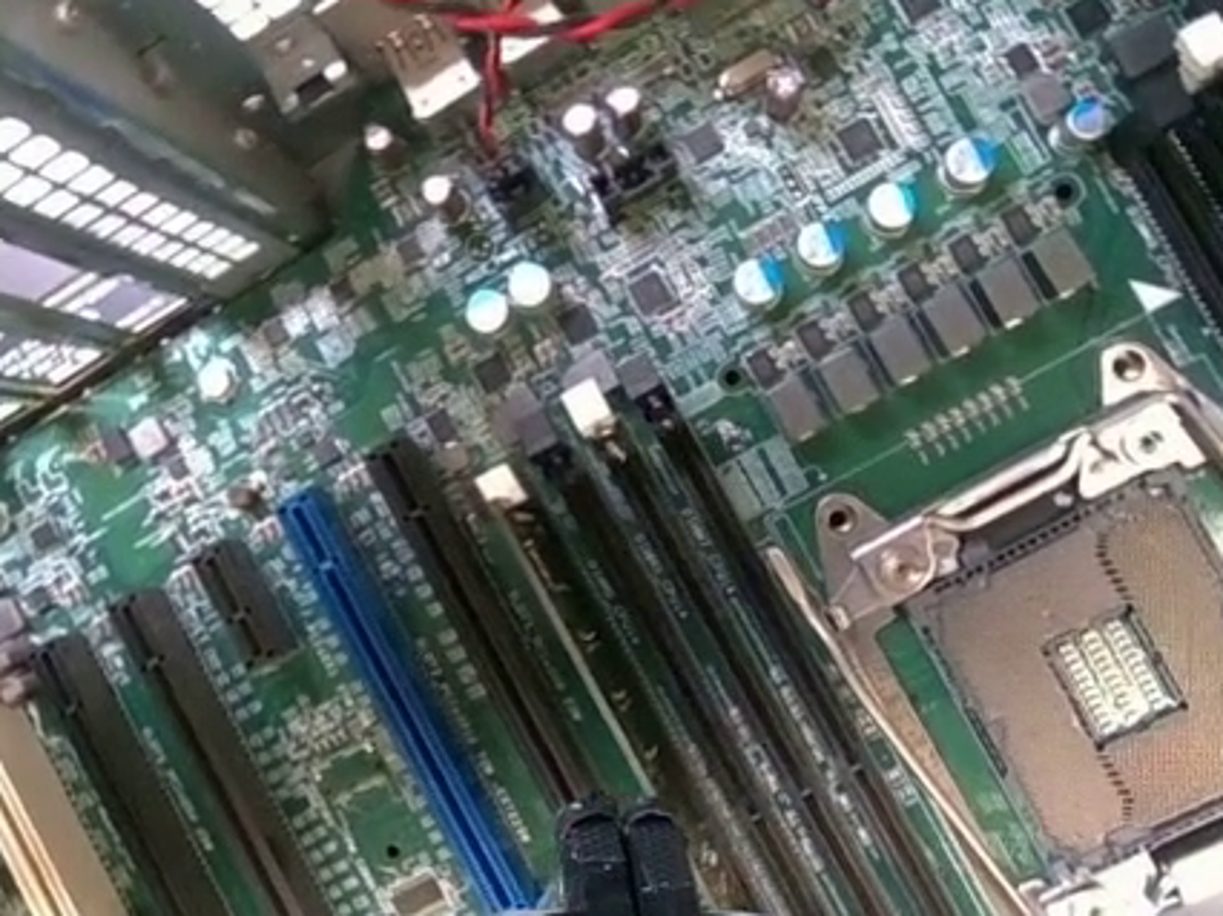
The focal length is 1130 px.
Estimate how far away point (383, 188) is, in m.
0.221
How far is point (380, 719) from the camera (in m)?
0.225
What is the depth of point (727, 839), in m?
0.211
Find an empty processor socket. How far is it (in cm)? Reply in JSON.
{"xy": [1112, 684], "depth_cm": 20.0}
